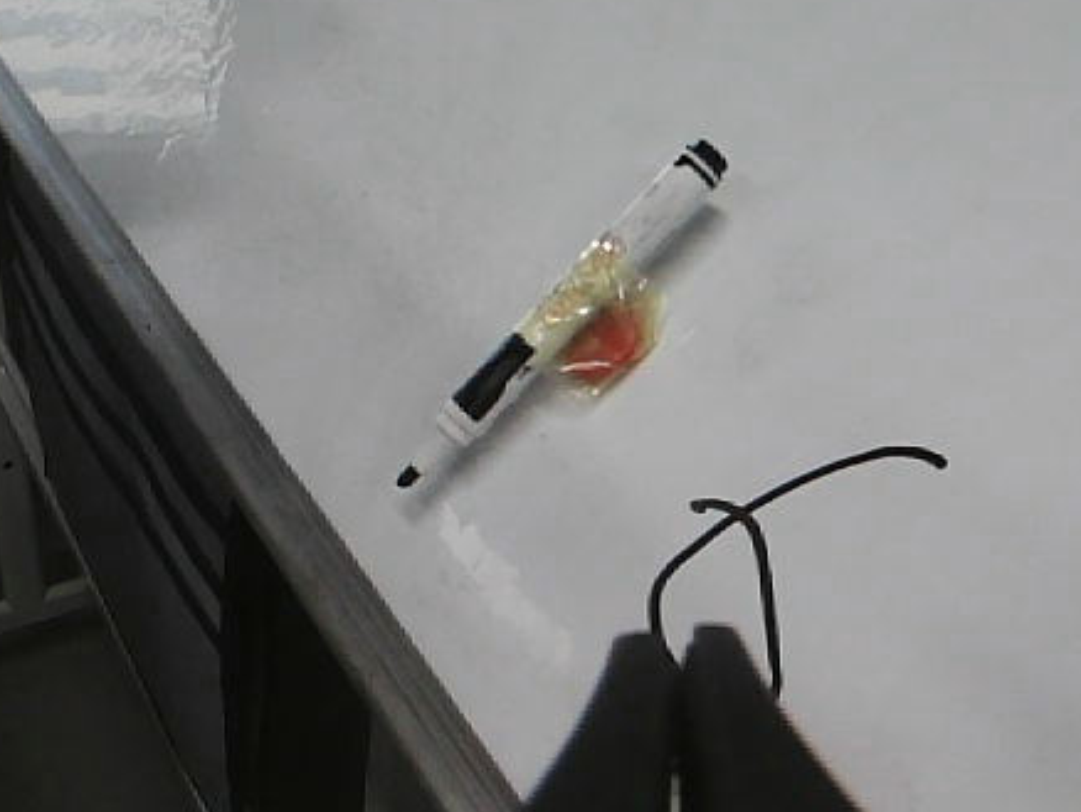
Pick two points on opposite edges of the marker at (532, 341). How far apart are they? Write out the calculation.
Real size ≈ 14.4 cm
Edge pixels: (398, 481), (717, 151)
Size in the image = √((717 − 398)² + (481 − 151)²) = 459 px
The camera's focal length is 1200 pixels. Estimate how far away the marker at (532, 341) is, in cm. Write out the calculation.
Distance = focal length × real size / size in the image = 1200 × 14.4 / 459 = 37.6 cm
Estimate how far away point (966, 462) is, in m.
0.319
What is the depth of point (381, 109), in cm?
46.5
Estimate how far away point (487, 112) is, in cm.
44.2
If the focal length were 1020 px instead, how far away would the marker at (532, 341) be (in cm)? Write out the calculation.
Distance = focal length × real size / size in the image = 1020 × 14.4 / 459 = 32.0 cm
